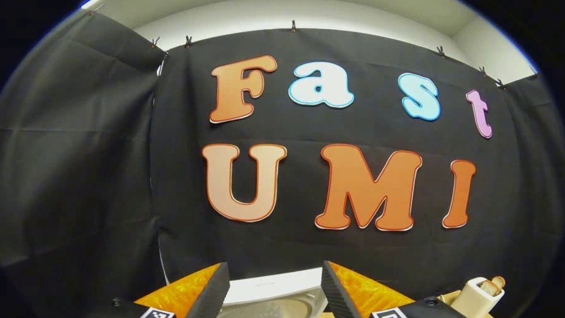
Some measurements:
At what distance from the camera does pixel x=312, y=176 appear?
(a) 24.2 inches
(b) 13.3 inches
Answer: a
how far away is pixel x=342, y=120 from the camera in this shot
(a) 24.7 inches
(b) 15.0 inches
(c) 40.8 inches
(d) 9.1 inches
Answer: a
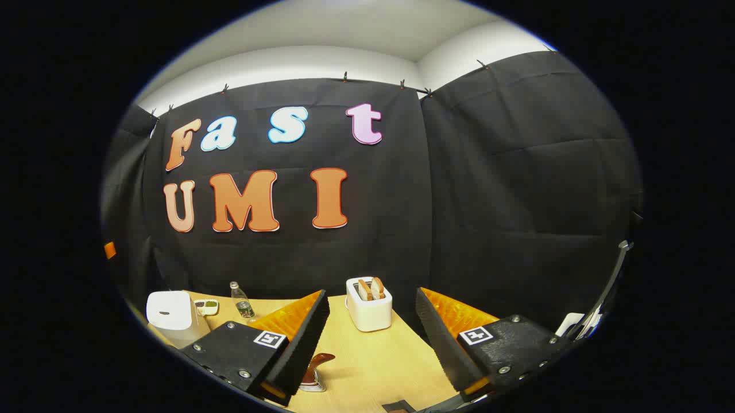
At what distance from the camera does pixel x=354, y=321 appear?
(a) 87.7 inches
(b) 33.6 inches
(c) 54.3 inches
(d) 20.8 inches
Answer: d
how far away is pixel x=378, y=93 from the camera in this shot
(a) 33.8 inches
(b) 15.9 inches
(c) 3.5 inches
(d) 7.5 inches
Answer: a
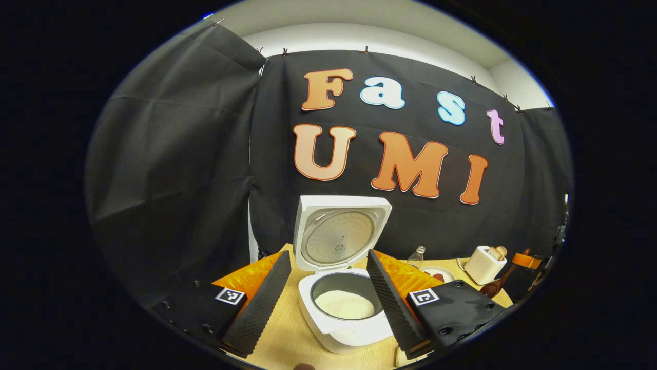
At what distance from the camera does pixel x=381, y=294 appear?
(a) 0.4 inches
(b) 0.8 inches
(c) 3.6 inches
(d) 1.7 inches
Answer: c
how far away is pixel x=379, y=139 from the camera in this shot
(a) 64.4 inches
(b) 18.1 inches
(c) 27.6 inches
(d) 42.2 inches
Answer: c
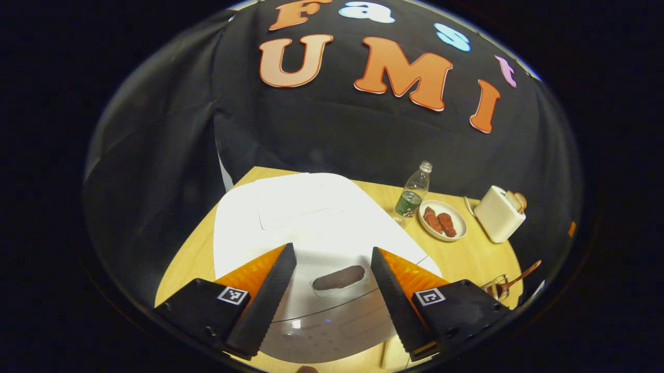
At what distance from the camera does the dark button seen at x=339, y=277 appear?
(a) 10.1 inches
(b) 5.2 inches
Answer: b
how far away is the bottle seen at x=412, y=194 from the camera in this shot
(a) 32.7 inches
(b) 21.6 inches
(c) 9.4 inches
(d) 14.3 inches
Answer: d
